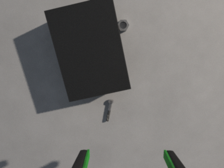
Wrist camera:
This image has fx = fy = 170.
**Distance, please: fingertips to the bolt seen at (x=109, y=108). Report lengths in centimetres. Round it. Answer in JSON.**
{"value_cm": 8}

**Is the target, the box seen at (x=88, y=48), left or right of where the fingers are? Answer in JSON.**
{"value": "left"}

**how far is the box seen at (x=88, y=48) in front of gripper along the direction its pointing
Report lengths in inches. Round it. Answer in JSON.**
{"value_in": 2}

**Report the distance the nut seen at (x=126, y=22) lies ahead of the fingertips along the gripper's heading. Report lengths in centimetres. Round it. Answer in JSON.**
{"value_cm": 8}

